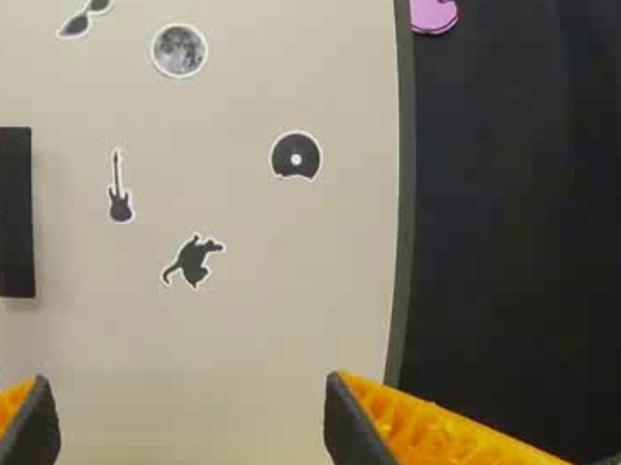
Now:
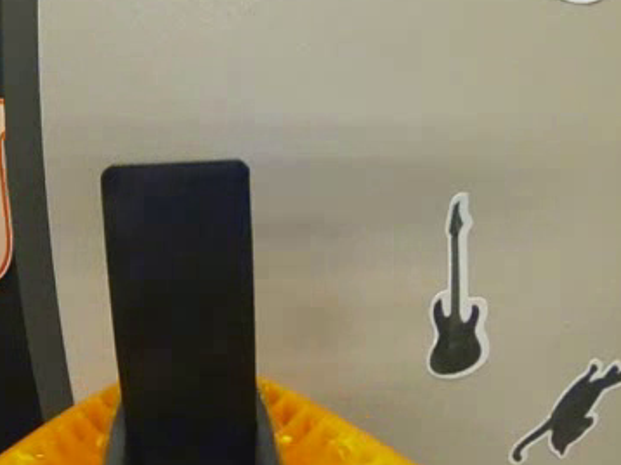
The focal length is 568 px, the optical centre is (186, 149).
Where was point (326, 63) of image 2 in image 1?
[78, 99]
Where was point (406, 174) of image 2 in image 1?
[105, 140]
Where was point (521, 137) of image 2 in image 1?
[156, 129]
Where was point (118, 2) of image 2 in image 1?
[7, 74]
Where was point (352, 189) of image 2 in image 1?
[85, 144]
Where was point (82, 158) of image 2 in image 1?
out of view
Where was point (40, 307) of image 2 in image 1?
out of view
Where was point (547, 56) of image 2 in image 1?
[172, 97]
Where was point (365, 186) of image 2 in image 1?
[89, 143]
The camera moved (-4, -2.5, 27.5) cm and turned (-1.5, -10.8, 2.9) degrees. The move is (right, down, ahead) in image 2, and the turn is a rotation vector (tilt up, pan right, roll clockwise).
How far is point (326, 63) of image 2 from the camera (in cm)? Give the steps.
Match in image 1: (78, 99)
Lens distortion: too large to triangulate
Estimated depth ~ 14.3 cm
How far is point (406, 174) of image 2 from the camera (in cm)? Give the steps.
Match in image 1: (105, 140)
Lens distortion: too large to triangulate
Estimated depth ~ 14.5 cm
